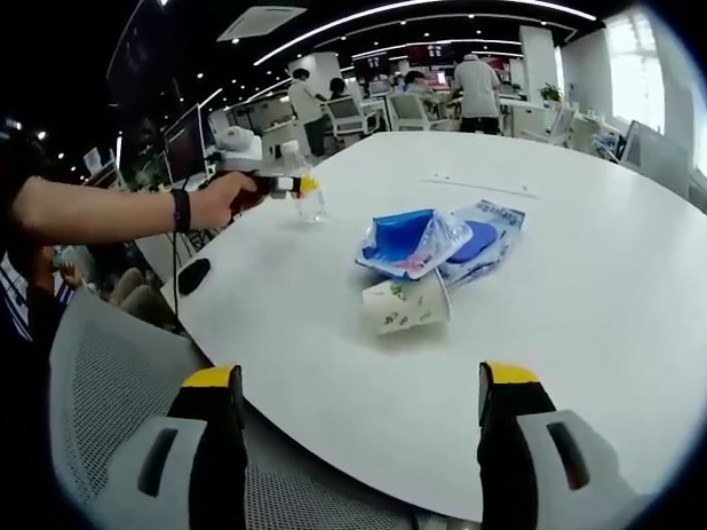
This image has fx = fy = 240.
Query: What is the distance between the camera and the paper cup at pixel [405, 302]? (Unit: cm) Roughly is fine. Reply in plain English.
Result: The distance from the camera to the paper cup at pixel [405, 302] is 23 cm.
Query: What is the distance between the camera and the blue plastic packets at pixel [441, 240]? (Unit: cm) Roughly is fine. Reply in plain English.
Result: The distance from the camera to the blue plastic packets at pixel [441, 240] is 22 cm.
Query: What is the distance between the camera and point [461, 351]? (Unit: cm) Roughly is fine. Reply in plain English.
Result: The distance from the camera to point [461, 351] is 22 cm.
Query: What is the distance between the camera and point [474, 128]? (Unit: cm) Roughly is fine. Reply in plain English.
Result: The distance from the camera to point [474, 128] is 203 cm.
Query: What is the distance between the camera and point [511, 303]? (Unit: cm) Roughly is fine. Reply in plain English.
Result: The distance from the camera to point [511, 303] is 24 cm.
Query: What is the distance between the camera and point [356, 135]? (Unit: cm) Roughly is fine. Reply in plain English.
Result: The distance from the camera to point [356, 135] is 281 cm.
